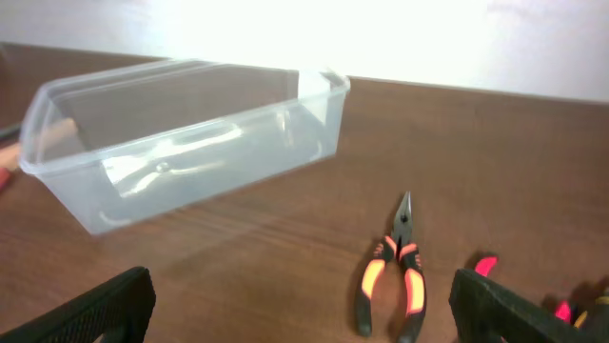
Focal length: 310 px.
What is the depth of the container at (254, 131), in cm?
28.9
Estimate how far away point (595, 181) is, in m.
0.36
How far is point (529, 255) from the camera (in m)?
0.28
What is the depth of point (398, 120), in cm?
47.6
